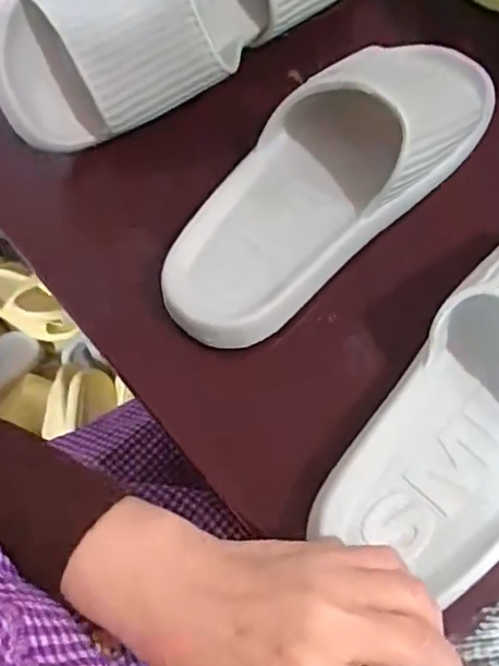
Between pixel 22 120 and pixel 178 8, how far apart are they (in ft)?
0.402

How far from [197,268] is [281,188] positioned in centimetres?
7.8

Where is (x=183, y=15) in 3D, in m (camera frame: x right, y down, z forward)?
(-0.039, -0.192, 0.380)

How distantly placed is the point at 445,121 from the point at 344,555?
0.251 meters

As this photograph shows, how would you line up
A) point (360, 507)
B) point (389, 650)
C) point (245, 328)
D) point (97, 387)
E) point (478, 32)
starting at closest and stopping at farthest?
point (389, 650) → point (360, 507) → point (245, 328) → point (478, 32) → point (97, 387)

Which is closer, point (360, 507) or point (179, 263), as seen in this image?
point (360, 507)

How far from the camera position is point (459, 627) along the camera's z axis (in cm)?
30.7

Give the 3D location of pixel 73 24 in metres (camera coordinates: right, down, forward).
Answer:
(-0.106, -0.187, 0.385)

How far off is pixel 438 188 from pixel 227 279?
0.519 feet

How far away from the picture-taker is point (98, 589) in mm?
257

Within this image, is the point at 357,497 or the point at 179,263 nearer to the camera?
the point at 357,497

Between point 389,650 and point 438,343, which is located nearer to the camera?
point 389,650

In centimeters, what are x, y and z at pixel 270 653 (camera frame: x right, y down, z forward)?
(0.8, 11.8, 22.8)

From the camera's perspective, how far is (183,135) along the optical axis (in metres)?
0.455

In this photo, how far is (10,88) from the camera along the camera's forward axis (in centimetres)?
39.2

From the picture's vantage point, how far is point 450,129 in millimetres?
372

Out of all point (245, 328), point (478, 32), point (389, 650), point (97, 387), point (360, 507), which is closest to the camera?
point (389, 650)

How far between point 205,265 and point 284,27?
0.196m

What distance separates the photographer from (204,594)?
251 mm

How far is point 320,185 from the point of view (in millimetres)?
394

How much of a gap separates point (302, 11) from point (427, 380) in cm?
28.8

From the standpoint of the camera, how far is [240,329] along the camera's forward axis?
360mm

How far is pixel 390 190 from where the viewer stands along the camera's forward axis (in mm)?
367
